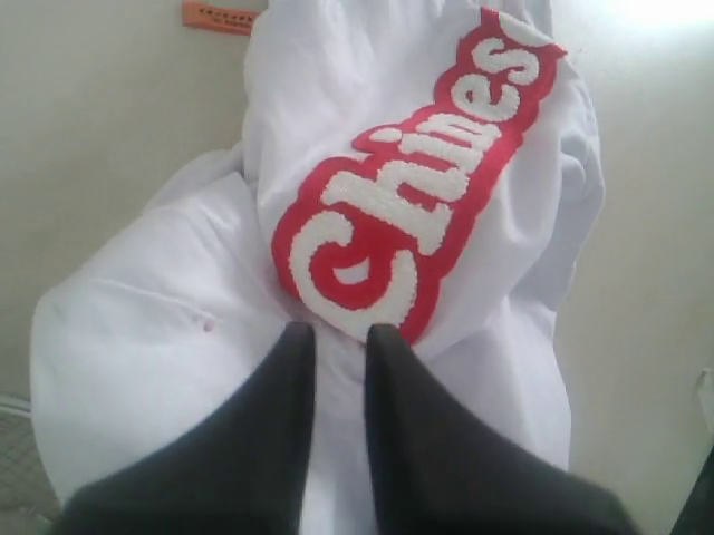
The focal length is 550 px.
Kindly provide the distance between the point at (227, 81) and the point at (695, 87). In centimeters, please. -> Just about 41.1 centimeters.
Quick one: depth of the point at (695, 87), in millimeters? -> It's 485 millimeters away.
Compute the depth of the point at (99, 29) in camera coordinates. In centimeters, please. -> Approximately 29.0 centimeters.
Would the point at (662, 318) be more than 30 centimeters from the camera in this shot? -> Yes
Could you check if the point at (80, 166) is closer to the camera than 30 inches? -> Yes
